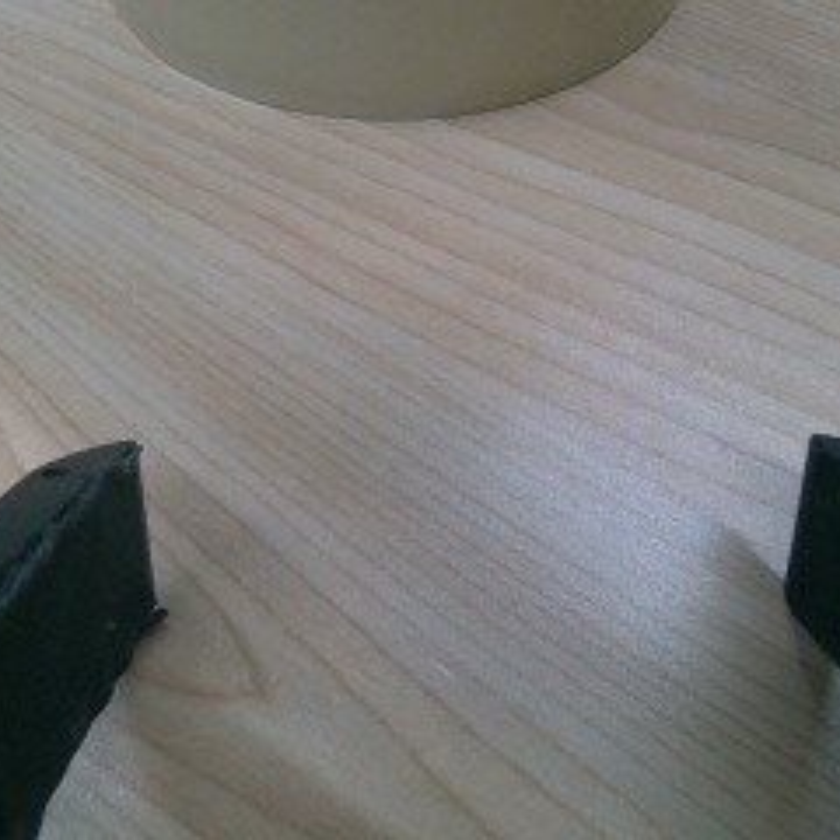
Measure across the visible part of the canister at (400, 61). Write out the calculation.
Physical size ≈ 8.9 cm
Endpoints: (166, 61), (621, 61)
Apparent size = 621 - 166 = 455 px
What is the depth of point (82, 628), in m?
0.069
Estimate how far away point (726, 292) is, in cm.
12.4
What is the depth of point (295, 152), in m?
0.140
